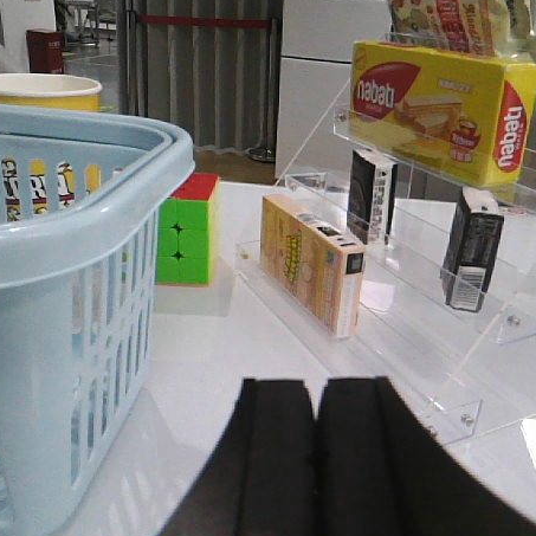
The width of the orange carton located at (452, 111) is 9.0cm.
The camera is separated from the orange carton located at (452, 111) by 46.5cm.
